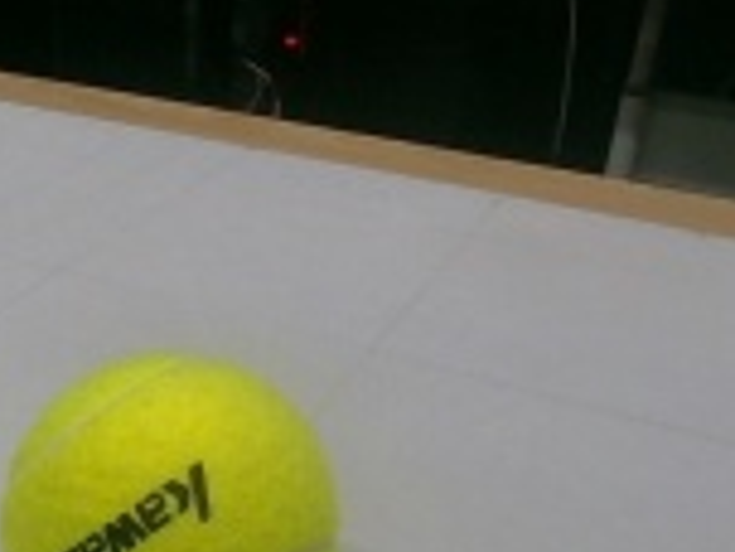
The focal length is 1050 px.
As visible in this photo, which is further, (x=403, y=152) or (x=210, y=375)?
(x=403, y=152)

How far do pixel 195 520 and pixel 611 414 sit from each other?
6.81 inches

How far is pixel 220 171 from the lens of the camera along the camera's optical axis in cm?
46.7

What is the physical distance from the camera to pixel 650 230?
43.8cm

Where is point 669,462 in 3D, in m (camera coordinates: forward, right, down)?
(0.295, 0.081, 0.051)

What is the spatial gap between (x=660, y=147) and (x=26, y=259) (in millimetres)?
1387

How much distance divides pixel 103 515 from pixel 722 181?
1.562 metres

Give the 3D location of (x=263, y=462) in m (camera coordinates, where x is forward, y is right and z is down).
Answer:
(0.181, -0.018, 0.033)

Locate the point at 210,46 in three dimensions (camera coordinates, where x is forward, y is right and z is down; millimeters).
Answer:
(1654, -248, -353)

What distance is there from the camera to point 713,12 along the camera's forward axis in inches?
60.95

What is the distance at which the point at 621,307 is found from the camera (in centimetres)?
37.5

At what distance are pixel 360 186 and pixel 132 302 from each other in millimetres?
141

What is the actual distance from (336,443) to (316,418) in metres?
0.013

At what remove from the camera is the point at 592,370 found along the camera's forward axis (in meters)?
0.336

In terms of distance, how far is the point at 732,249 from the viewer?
1.401 ft

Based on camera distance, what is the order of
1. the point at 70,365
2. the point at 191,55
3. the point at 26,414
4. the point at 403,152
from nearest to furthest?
1. the point at 26,414
2. the point at 70,365
3. the point at 403,152
4. the point at 191,55

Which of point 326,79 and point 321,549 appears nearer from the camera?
point 321,549

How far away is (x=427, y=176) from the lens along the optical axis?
1.649ft

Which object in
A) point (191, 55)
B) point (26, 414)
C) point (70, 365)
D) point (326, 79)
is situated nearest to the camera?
point (26, 414)

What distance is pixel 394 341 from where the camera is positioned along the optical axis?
1.122 feet

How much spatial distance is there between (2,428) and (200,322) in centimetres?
8.3

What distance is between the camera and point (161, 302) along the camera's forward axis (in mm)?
352

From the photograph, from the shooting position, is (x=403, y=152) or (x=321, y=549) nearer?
(x=321, y=549)
